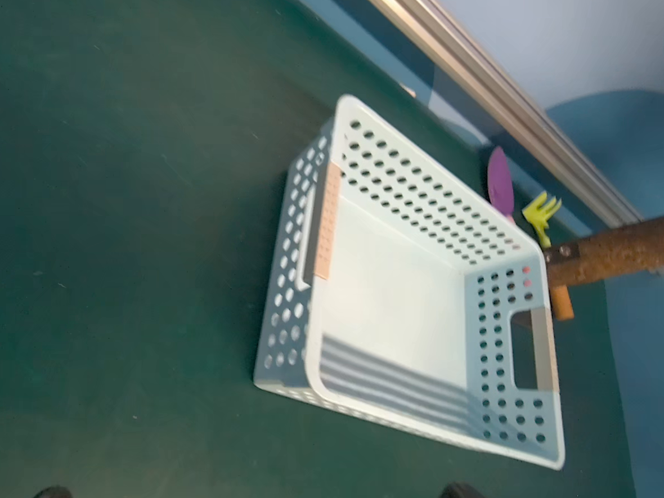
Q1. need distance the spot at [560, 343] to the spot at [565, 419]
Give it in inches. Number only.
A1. 4

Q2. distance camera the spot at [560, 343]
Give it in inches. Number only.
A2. 24

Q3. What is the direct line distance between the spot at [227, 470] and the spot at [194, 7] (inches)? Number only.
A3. 14

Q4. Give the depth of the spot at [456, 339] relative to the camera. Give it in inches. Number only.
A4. 17

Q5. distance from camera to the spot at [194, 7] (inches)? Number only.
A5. 13

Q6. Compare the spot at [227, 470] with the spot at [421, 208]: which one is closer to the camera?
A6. spot at [227, 470]

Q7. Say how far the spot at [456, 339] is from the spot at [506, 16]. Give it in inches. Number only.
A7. 13

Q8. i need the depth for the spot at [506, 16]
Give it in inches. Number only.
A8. 18

